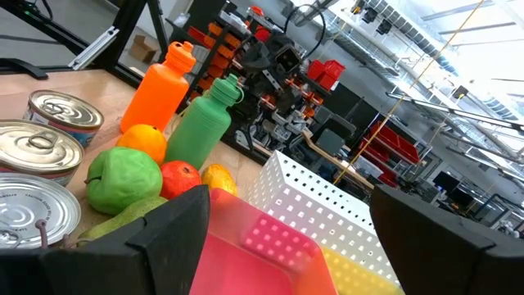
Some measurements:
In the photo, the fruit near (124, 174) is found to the left of the gripper.
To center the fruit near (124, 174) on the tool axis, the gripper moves 163 millimetres left and 73 millimetres down.
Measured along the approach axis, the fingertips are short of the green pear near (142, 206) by 128 millimetres.
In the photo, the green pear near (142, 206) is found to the left of the gripper.
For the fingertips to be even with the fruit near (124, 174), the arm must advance 165 millimetres.
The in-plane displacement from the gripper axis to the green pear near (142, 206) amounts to 130 millimetres left and 89 millimetres down.
